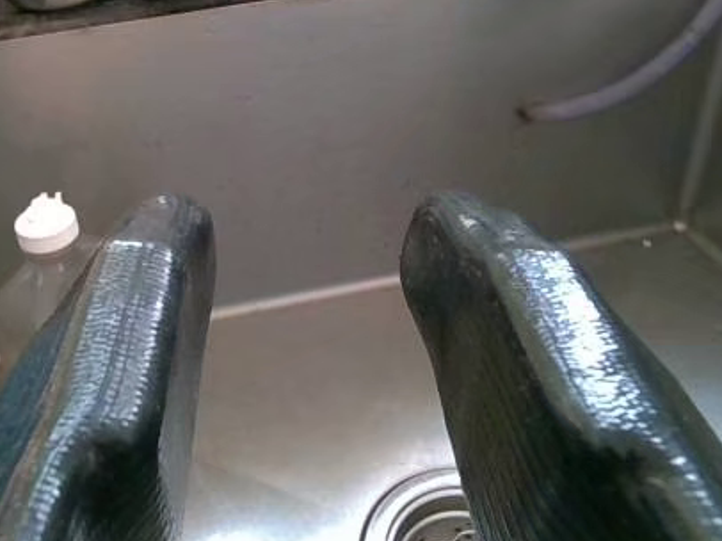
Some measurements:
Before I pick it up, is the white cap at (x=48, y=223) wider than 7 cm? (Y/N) N
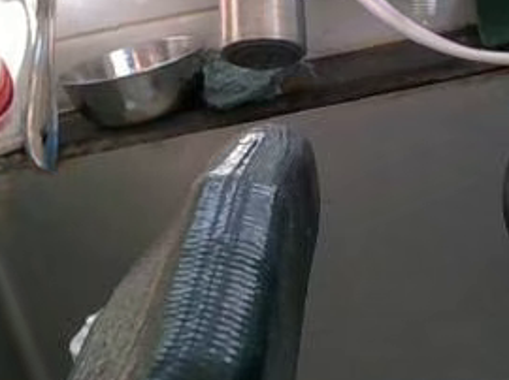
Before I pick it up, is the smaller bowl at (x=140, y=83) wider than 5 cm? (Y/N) Y
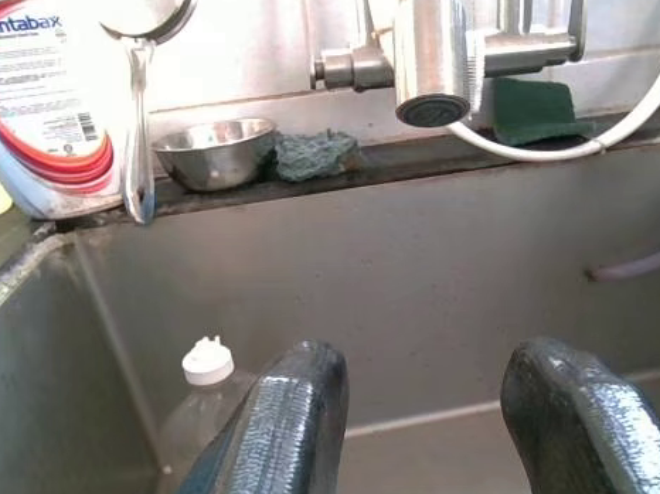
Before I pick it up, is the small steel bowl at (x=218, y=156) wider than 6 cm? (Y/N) Y
